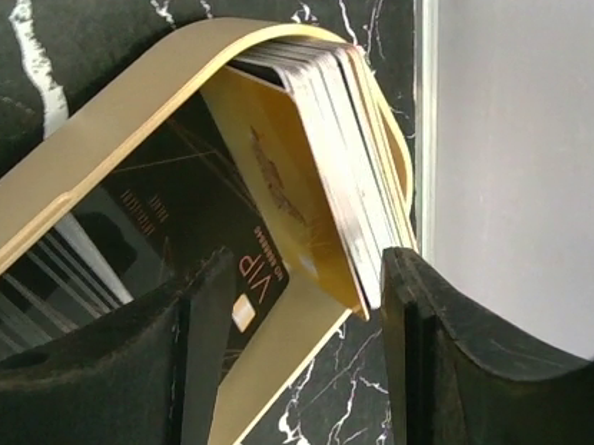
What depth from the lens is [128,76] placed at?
0.498 ft

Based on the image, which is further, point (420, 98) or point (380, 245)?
point (420, 98)

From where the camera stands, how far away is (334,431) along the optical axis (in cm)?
29.5

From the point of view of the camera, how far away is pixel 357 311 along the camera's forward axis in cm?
18.2

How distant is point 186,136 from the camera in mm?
165

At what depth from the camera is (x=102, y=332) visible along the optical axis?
8.6 centimetres

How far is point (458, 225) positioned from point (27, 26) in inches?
9.60

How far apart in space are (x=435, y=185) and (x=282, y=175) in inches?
7.22

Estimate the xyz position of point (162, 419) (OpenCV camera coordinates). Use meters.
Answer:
(-0.019, 0.028, 0.084)

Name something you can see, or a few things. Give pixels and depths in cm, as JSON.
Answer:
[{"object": "tray", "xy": [50, 188], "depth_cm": 13.0}, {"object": "cards", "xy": [315, 173], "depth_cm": 14.6}]

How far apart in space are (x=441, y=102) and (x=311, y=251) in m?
0.15

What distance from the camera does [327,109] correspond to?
0.14m

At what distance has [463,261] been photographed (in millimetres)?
330

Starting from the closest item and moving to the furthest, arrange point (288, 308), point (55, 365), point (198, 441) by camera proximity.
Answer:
1. point (55, 365)
2. point (198, 441)
3. point (288, 308)

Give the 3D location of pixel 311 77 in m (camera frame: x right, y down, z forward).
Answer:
(0.004, -0.035, 0.133)

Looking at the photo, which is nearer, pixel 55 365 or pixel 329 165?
pixel 55 365

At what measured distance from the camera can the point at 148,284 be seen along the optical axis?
16.6 centimetres

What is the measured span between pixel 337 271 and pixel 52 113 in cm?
9.3
